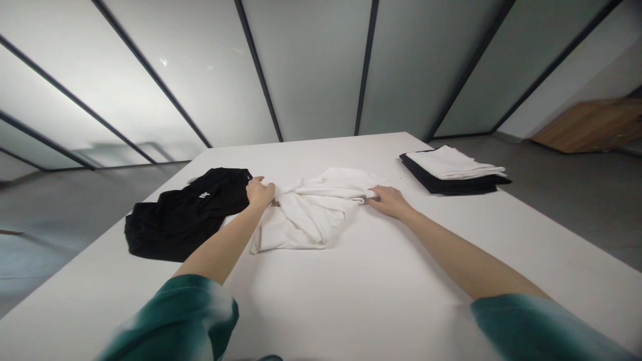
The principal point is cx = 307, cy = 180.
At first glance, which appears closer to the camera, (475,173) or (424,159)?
(475,173)

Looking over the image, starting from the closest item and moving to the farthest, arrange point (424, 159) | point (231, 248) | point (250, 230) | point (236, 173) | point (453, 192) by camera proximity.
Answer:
point (231, 248)
point (250, 230)
point (453, 192)
point (424, 159)
point (236, 173)

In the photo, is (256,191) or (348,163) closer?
(256,191)

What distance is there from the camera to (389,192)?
44.7 cm

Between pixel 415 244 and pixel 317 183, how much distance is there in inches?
13.09

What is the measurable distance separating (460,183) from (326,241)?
0.45 m

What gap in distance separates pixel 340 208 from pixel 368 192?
11.3 centimetres

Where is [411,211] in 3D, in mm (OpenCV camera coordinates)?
(254, 99, 380)

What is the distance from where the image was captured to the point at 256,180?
0.47 metres

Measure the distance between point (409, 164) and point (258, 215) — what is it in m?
0.57

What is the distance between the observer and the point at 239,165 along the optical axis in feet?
2.45

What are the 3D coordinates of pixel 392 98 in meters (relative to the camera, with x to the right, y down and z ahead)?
(0.934, -1.204, 1.700)

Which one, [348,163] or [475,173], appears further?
[348,163]

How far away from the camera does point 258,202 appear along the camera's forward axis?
406 mm

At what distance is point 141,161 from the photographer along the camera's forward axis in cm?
254.4

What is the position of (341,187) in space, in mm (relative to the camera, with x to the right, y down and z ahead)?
(109, 27, 500)

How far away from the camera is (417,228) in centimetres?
34.9

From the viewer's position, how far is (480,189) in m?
0.47

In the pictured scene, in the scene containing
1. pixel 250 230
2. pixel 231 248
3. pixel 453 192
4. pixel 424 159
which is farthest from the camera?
pixel 424 159

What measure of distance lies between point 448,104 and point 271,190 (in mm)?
2495

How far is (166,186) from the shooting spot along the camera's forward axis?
0.66 m

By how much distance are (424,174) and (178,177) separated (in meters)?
0.98

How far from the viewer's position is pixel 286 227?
398mm
